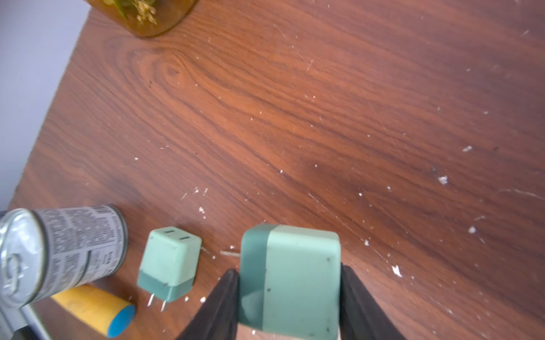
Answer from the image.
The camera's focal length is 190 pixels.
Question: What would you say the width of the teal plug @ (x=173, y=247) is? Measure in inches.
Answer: 1.8 inches or so.

